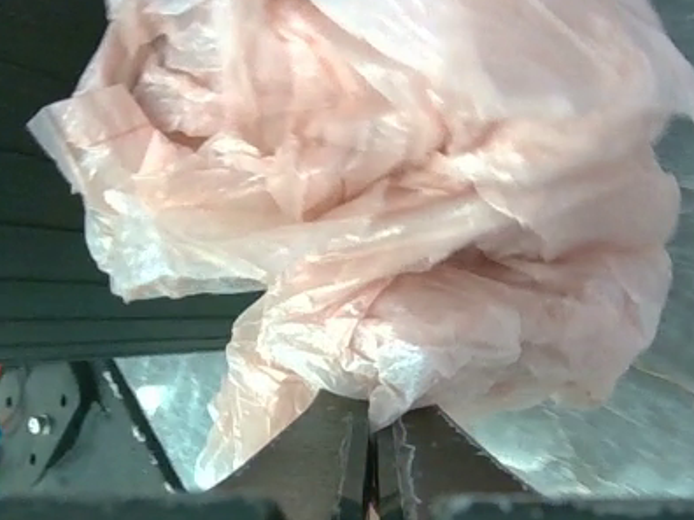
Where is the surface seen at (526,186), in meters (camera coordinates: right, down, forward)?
(0.026, -0.011, 0.108)

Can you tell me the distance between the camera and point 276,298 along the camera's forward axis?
11.2 cm

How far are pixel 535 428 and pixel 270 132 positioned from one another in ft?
0.446

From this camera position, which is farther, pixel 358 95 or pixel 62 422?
pixel 62 422

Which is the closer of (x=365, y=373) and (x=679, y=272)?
(x=365, y=373)

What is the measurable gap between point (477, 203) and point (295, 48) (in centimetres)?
3.4

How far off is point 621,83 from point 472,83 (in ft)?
0.082

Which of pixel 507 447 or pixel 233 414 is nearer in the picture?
pixel 233 414

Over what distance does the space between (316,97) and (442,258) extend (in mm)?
29

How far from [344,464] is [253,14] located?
0.208 feet

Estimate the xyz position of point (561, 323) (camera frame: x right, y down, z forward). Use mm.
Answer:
(34, 10, 118)

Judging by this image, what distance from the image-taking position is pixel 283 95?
109 mm

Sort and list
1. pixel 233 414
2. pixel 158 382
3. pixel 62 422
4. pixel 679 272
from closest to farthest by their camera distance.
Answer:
pixel 233 414
pixel 679 272
pixel 158 382
pixel 62 422

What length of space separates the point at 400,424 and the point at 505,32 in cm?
5.6

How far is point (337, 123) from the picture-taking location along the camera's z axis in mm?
108

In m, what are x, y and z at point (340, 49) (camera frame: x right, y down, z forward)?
(-0.001, -0.029, 0.107)

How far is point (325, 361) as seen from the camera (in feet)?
0.353

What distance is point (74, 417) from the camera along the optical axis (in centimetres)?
36.2

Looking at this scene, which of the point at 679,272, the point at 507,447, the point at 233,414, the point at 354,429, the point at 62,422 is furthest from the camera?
the point at 62,422

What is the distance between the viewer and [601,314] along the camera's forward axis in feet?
0.398

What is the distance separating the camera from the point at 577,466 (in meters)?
0.201

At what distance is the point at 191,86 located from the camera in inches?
4.49

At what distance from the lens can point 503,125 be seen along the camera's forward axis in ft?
0.348
